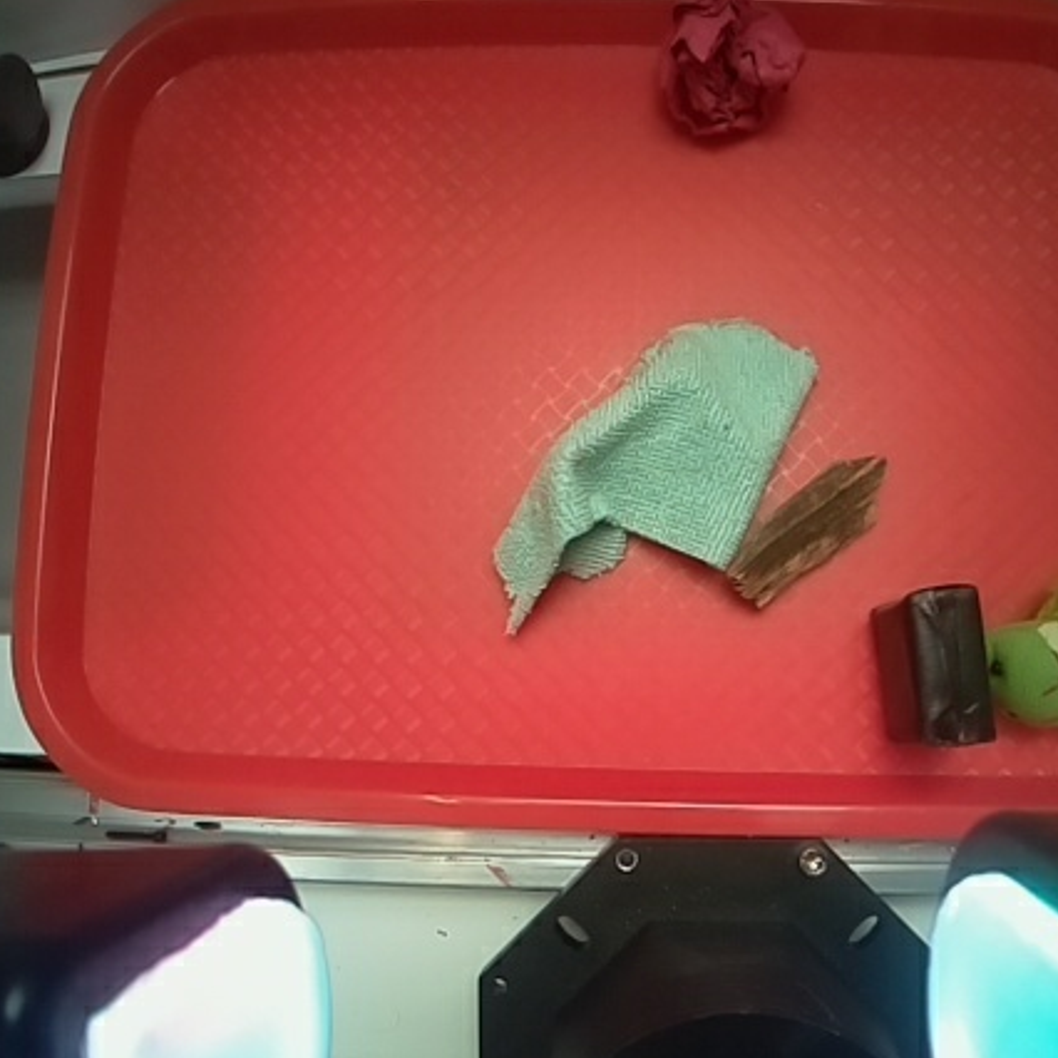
Query: Can you tell whether the small brown scrap @ 813,525 is broader than 15 millimetres? True or false?
Result: True.
Query: How long is the small brown scrap @ 813,525 from one end to the other?
Result: 69 millimetres.
Query: In terms of depth, which comes first from the camera: the tray @ 291,294 or the black block @ 937,661?
Result: The black block.
